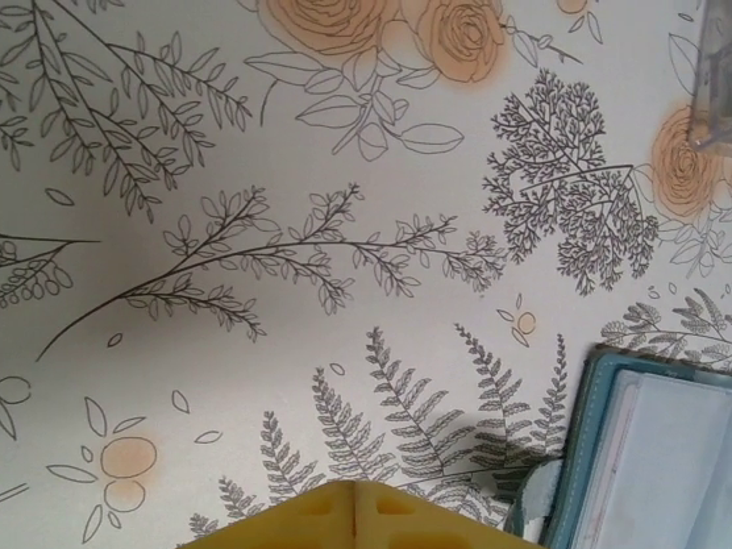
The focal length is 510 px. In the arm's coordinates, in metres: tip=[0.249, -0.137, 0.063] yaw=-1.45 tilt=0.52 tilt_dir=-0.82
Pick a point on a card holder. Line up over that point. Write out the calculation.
Card holder: pixel (676, 489)
Spot straight below the gripper: (274, 418)
Error right in the image: about 0.161 m
Error up in the image: about -0.054 m
Image right, in the arm's axes = (cos(yaw), sin(yaw)) = (cos(-1.45), sin(-1.45)) = (0.121, -0.993)
Image up, in the arm's axes = (-sin(yaw), cos(yaw)) = (0.993, 0.121)
Move = error right * image right + error up * image up = 0.161 * (0.121, -0.993) + (-0.054) * (0.993, 0.121) = (-0.034, -0.166) m
Target = tip + move = (0.249, -0.137) + (-0.034, -0.166) = (0.215, -0.303) m
Distance to move = sqrt((-0.034)^2 + (-0.166)^2) = 0.169 m
Lined up already (within 0.02 m)? 0.169 >= 0.02, so no
